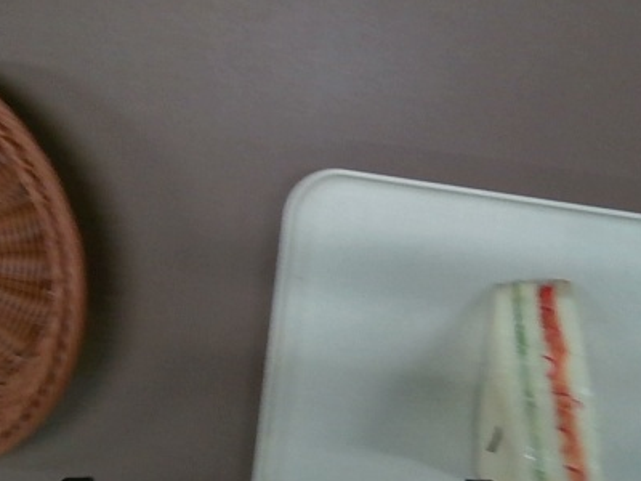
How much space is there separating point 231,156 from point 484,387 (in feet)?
0.765

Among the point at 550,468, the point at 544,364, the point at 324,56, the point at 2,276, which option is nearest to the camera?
the point at 550,468

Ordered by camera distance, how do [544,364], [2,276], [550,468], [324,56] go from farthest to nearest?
[2,276] > [324,56] > [544,364] > [550,468]

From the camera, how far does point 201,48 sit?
408 mm

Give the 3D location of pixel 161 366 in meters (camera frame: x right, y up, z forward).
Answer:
(-0.115, -0.091, 0.444)

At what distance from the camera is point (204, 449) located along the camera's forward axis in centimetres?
45.2

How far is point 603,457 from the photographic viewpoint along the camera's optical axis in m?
0.421

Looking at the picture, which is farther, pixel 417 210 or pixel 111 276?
pixel 111 276

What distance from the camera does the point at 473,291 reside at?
413mm

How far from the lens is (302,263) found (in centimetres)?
42.1

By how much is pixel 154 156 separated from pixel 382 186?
0.153m

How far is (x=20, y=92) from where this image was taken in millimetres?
423

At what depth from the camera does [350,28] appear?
0.397m

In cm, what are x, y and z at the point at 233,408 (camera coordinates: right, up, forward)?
(-6.3, -12.2, 44.4)

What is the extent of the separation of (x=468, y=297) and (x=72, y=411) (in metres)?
0.301

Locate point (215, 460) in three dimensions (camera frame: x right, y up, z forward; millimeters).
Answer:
(-78, -164, 452)

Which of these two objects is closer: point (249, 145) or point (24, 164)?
point (24, 164)

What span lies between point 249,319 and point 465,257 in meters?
0.154

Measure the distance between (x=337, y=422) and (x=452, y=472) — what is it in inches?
3.57

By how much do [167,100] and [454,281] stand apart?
22.3 centimetres

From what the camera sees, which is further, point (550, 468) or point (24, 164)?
point (24, 164)

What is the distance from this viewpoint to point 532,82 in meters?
0.390

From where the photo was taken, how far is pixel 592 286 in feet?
1.328
